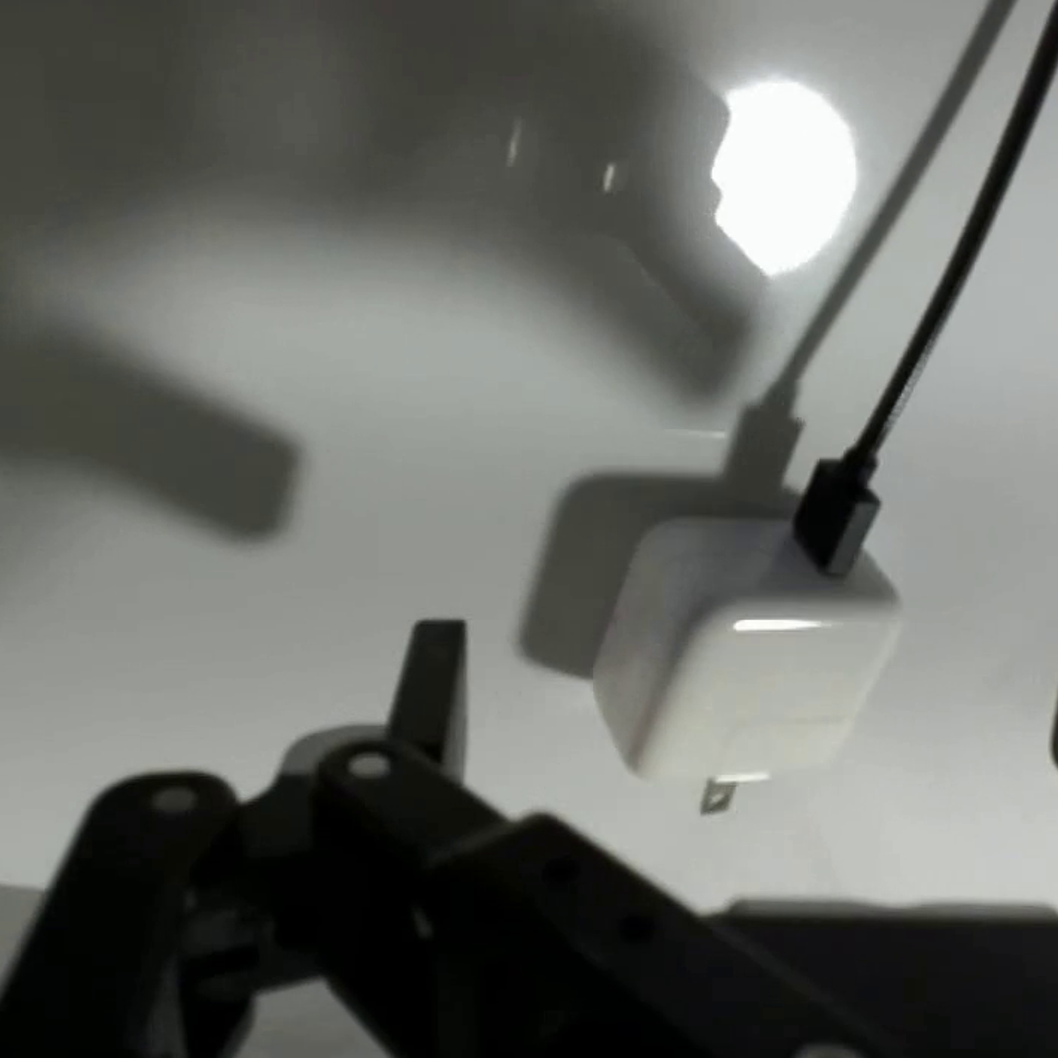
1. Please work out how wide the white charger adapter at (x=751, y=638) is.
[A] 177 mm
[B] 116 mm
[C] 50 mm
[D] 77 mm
[C] 50 mm
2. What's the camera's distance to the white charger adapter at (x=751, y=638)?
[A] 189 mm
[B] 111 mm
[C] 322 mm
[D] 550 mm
[A] 189 mm
